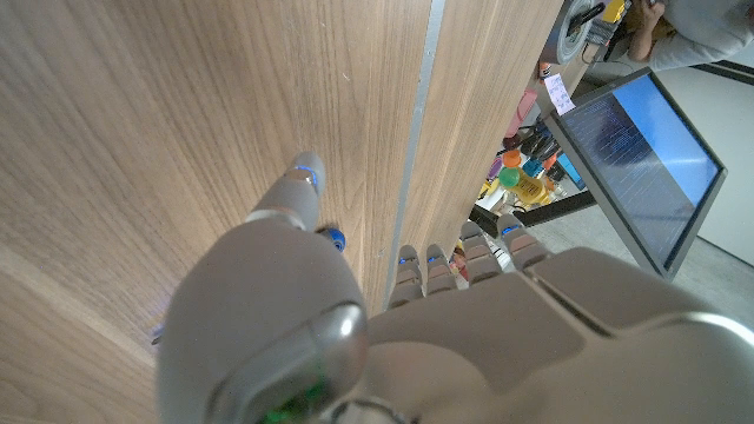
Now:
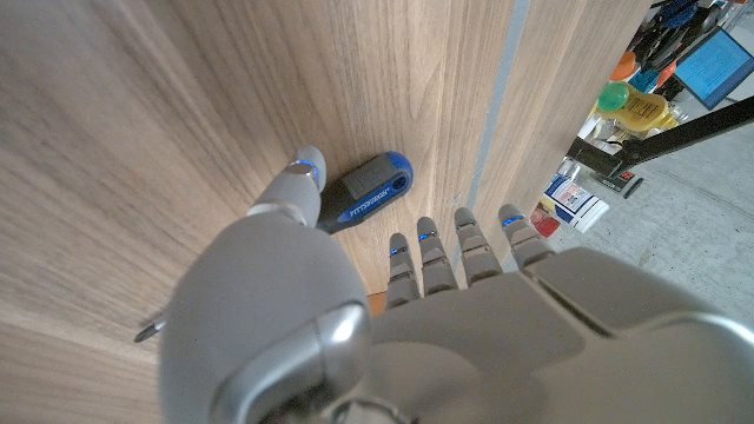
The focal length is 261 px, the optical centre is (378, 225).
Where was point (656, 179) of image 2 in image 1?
[550, 237]
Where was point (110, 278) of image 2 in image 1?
[153, 300]
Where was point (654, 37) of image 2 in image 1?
[533, 140]
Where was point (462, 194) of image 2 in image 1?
[385, 249]
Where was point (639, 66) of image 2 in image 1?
[527, 157]
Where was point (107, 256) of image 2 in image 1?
[158, 287]
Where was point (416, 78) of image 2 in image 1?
[348, 190]
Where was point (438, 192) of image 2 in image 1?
[367, 248]
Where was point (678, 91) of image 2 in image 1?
[561, 174]
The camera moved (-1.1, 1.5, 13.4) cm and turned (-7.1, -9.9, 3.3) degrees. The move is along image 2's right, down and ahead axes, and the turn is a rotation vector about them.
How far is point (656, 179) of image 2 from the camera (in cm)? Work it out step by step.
In image 1: (550, 237)
Lens distortion: small
Corrected for the turn = (550, 237) rotated by (7.1, 9.9, -3.3) degrees = (624, 191)
Shift in x = 624 − 656 = -32 px
Pixels from centre = 624 − 378 = 246 px
Depth = (focal length × move right − pixels from centre × move ahead) ÷ shift = (261 × (-1.1) − 246 × 13.4) ÷ (-32) = (-287.1 − 3296.4) ÷ (-32) = -3583.5 ÷ (-32) = 112.0 cm
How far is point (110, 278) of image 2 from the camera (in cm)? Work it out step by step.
In image 1: (153, 300)
Lens distortion: small
Corrected for the turn = (153, 300) rotated by (7.1, 9.9, -3.3) degrees = (230, 269)
Shift in x = 230 − 110 = 120 px
Pixels from centre = 230 − 378 = -148 px
Depth = (focal length × move right − pixels from centre × move ahead) ÷ shift = (261 × (-1.1) − (-148) × 13.4) ÷ 120 = (-287.1 − (-1983.2)) ÷ 120 = 1696.1 ÷ 120 = 14.1 cm
